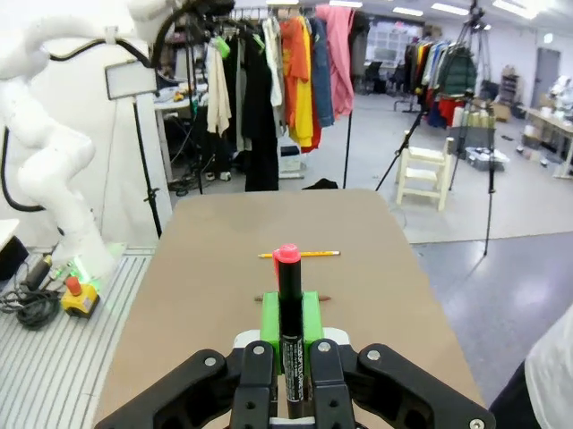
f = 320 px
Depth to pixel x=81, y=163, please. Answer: 0.71 metres
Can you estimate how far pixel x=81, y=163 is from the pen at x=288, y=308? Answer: 0.82 metres
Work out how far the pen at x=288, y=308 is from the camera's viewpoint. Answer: 0.12 metres
